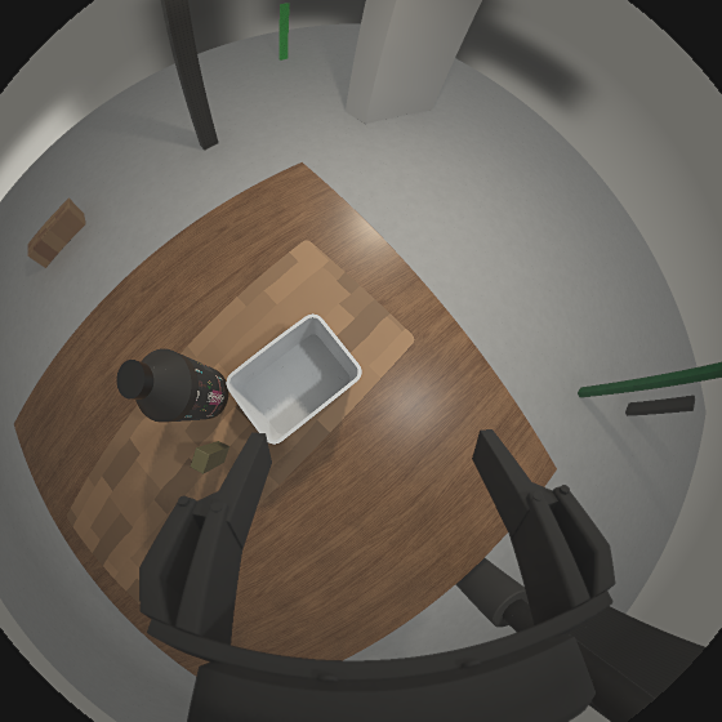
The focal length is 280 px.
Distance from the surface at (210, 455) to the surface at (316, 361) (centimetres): 16.7
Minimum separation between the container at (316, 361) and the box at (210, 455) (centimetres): 5.8
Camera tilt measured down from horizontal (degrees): 77
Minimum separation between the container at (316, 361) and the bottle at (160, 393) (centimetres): 2.1
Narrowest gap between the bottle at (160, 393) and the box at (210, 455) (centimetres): 2.9
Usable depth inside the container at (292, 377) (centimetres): 6.7
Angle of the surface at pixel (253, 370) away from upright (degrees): 1
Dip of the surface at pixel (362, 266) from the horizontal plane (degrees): 0
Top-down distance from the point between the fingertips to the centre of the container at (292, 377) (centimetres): 7.4
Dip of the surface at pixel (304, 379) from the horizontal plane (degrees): 0
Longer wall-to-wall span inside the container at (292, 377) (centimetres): 11.3
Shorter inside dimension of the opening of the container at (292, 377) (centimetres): 7.7
